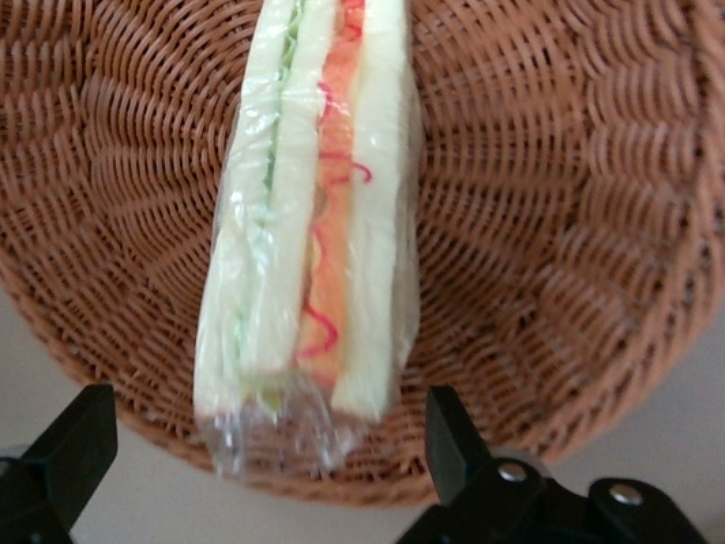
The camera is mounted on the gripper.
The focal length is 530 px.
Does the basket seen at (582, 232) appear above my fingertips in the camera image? yes
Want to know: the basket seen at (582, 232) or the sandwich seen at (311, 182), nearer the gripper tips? the sandwich
